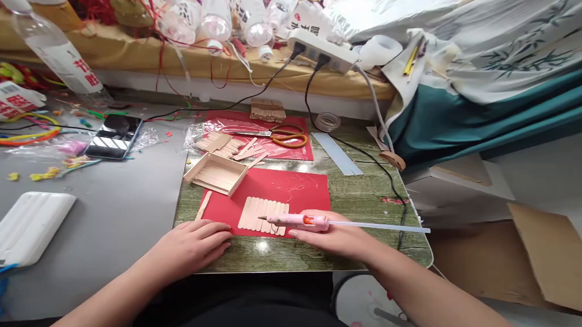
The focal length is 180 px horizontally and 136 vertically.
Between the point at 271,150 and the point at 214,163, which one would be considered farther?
the point at 271,150

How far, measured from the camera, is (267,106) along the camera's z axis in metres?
0.555

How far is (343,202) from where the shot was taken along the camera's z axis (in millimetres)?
458

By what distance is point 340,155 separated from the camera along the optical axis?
22.00 inches

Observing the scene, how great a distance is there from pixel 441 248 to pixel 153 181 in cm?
123.1

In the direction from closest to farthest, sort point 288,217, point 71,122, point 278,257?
point 288,217 < point 278,257 < point 71,122

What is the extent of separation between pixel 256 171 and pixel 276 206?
12.6 centimetres

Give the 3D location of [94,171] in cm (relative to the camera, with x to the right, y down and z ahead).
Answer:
(-41.4, 1.9, 32.9)

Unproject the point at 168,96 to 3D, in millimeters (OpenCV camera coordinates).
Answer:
(-350, -251, 511)

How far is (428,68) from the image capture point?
618 mm

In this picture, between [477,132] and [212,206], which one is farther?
[477,132]

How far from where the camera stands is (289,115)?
613 mm

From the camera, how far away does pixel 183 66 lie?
412mm

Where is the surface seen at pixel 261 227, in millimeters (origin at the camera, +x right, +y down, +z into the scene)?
(-61, 177, 355)

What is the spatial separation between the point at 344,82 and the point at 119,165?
578mm

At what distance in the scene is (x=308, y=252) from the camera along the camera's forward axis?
1.157 feet

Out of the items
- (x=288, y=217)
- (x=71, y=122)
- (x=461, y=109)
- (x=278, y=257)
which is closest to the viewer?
(x=288, y=217)

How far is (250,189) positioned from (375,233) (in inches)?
12.76

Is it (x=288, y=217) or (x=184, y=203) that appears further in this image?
(x=184, y=203)

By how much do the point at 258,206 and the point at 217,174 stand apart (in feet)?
0.435

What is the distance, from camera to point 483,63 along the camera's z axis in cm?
61.1

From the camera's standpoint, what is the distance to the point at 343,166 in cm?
53.6

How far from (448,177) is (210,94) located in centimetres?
87.9
